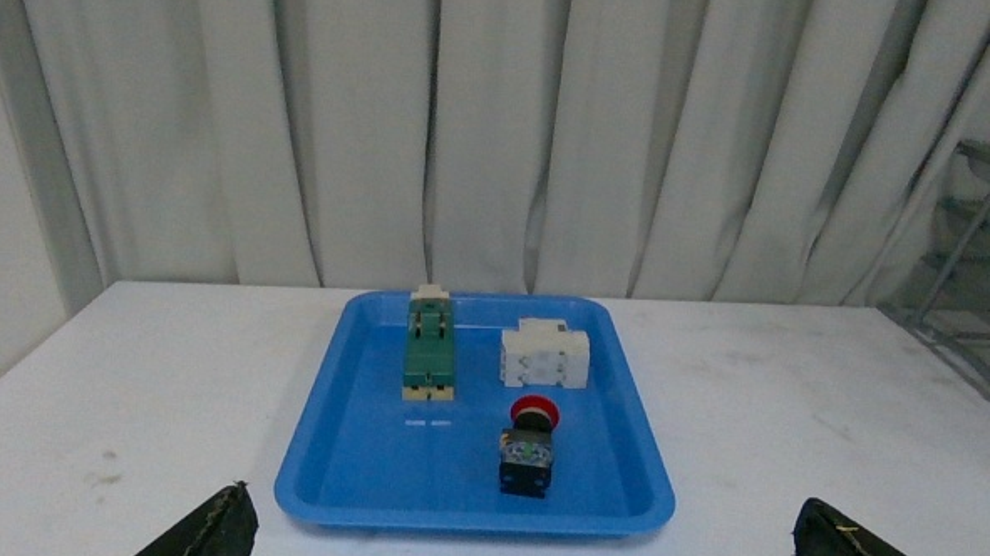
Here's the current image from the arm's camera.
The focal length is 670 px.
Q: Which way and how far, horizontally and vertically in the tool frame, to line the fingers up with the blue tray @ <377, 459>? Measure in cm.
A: The gripper should go 6.5 centimeters left and 25.4 centimeters down.
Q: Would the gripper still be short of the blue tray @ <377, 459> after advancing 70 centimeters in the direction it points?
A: No
